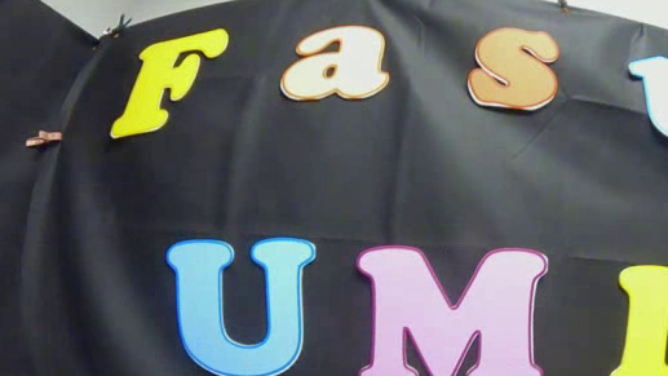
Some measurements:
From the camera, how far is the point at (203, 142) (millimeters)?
Looks like 1012 millimeters.
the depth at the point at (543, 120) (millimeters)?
About 826 millimeters.
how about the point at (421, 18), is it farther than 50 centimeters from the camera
Yes
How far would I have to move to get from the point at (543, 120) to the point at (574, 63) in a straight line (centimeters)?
It comes to 20.8 centimeters.
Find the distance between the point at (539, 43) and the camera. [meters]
0.891 meters or so.
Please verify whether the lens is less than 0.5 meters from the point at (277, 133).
No
